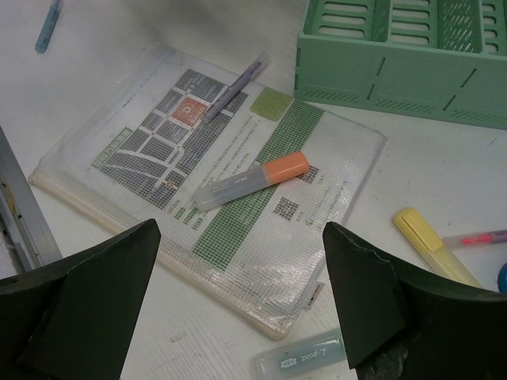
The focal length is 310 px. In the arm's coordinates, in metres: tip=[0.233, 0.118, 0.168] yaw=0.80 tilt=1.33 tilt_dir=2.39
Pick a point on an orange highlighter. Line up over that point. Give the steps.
Orange highlighter: at (253, 178)
Spot straight below the gripper: (254, 282)
Offset right in the image ≈ -0.001 m
Offset up in the image ≈ 0.098 m
Image right, in the arm's axes = (cos(yaw), sin(yaw)) = (cos(0.80), sin(0.80)) = (0.697, 0.717)
Image up, in the arm's axes = (-sin(yaw), cos(yaw)) = (-0.717, 0.697)
Move = offset right * image right + offset up * image up = -0.001 * (0.697, 0.717) + 0.098 * (-0.717, 0.697) = (-0.071, 0.068) m
Goal = tip + move = (0.233, 0.118) + (-0.071, 0.068) = (0.162, 0.186) m
Distance to move = sqrt((-0.071)^2 + 0.068^2) = 0.098 m
Lined up before moving (within 0.02 m)? 0.098 >= 0.02, so no
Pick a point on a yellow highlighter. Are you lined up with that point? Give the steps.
Yellow highlighter: at (432, 245)
Spot straight below the gripper: (254, 282)
Offset right in the image ≈ 0.159 m
Offset up in the image ≈ 0.029 m
Image right, in the arm's axes = (cos(yaw), sin(yaw)) = (cos(0.80), sin(0.80)) = (0.697, 0.717)
Image up, in the arm's axes = (-sin(yaw), cos(yaw)) = (-0.717, 0.697)
Move = offset right * image right + offset up * image up = 0.159 * (0.697, 0.717) + 0.029 * (-0.717, 0.697) = (0.090, 0.134) m
Goal = tip + move = (0.233, 0.118) + (0.090, 0.134) = (0.323, 0.252) m
Distance to move = sqrt(0.090^2 + 0.134^2) = 0.161 m
Lined up (within 0.02 m)? 0.161 >= 0.02, so no
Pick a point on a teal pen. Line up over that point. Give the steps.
Teal pen: at (313, 360)
Spot straight below the gripper: (254, 282)
Offset right in the image ≈ 0.049 m
Offset up in the image ≈ -0.064 m
Image right, in the arm's axes = (cos(yaw), sin(yaw)) = (cos(0.80), sin(0.80)) = (0.697, 0.717)
Image up, in the arm's axes = (-sin(yaw), cos(yaw)) = (-0.717, 0.697)
Move = offset right * image right + offset up * image up = 0.049 * (0.697, 0.717) + (-0.064) * (-0.717, 0.697) = (0.080, -0.009) m
Goal = tip + move = (0.233, 0.118) + (0.080, -0.009) = (0.313, 0.109) m
Distance to move = sqrt(0.080^2 + (-0.009)^2) = 0.081 m
Lined up before moving (within 0.02 m)? 0.081 >= 0.02, so no
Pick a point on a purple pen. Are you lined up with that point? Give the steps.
Purple pen: at (234, 87)
Spot straight below the gripper: (254, 282)
Offset right in the image ≈ -0.025 m
Offset up in the image ≈ 0.221 m
Image right, in the arm's axes = (cos(yaw), sin(yaw)) = (cos(0.80), sin(0.80)) = (0.697, 0.717)
Image up, in the arm's axes = (-sin(yaw), cos(yaw)) = (-0.717, 0.697)
Move = offset right * image right + offset up * image up = -0.025 * (0.697, 0.717) + 0.221 * (-0.717, 0.697) = (-0.176, 0.136) m
Goal = tip + move = (0.233, 0.118) + (-0.176, 0.136) = (0.057, 0.254) m
Distance to move = sqrt((-0.176)^2 + 0.136^2) = 0.222 m
Lined up (within 0.02 m)? 0.222 >= 0.02, so no
